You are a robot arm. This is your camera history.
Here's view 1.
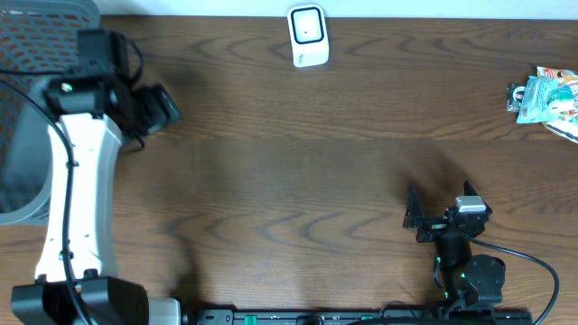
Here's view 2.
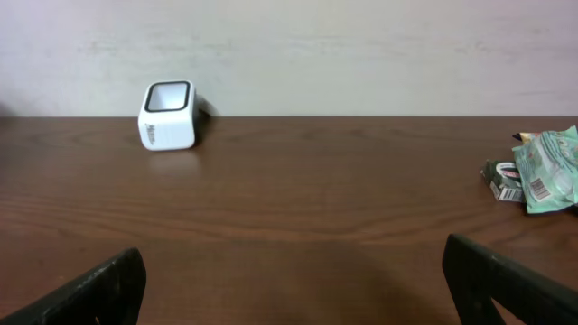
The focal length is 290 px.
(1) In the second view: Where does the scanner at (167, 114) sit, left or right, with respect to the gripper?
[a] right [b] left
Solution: [b] left
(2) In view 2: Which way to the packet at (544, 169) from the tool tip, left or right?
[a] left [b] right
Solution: [b] right
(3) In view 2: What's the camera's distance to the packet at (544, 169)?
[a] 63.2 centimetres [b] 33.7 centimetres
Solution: [b] 33.7 centimetres
